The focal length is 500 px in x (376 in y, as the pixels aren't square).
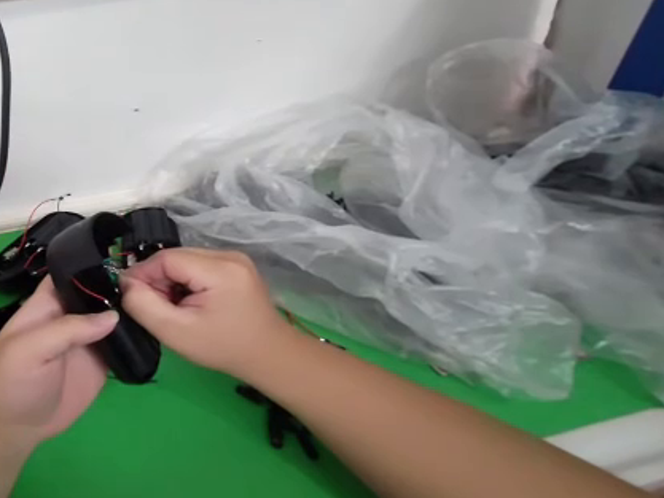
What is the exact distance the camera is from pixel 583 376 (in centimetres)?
48.8

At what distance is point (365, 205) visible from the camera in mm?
541

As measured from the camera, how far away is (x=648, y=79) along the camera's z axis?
1.831 feet

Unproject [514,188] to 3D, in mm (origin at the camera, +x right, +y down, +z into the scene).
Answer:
(124, -63, 453)

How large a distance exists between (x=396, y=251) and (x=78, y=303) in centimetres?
19.7

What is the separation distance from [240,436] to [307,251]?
165 millimetres

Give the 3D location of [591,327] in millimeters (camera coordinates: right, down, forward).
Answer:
(160, 60, 488)

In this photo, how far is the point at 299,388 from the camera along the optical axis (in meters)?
0.32

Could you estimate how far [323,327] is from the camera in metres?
0.47

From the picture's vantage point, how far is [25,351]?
26.2 cm

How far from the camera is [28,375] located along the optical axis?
266 millimetres

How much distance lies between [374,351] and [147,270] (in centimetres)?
20.3

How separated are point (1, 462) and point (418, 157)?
0.42 metres

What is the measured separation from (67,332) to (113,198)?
0.998ft

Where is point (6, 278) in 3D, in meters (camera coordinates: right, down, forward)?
(-0.287, 0.053, 0.431)

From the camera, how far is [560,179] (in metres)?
0.56

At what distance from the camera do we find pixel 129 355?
0.32 m

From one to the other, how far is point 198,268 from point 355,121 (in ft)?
0.91
